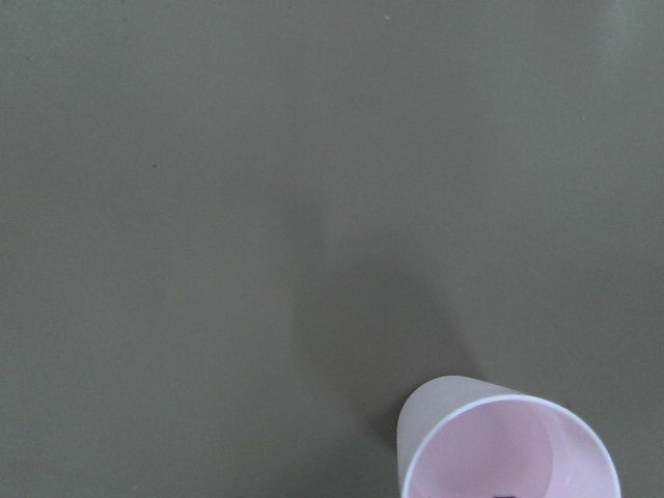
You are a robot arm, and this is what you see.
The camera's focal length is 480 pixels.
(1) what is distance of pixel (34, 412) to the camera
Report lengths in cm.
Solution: Around 24.5 centimetres.
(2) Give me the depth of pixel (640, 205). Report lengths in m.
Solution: Around 0.255 metres.
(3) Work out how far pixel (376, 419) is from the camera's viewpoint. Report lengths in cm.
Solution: Around 24.7 centimetres.
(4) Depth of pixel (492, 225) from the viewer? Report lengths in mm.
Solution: Around 253 millimetres.
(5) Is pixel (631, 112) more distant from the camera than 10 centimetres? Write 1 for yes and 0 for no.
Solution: 1
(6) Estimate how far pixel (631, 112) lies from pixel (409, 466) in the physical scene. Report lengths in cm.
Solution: Around 22.0 centimetres.
